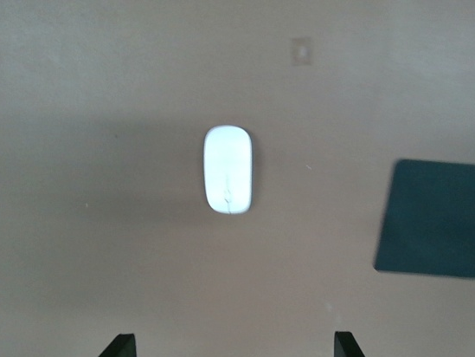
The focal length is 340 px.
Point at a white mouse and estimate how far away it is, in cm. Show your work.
Location: (227, 147)
Edge pixels: (227, 126), (227, 213)
Span in pixels = 213 - 126 = 87 px
Physical span ≈ 11.4 cm
Depth = focal length × physical span / span in pixels = 340 × 11.4 / 87 = 44.6 cm
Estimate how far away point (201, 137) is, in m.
0.429
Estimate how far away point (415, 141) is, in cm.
41.8
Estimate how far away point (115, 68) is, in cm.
40.4
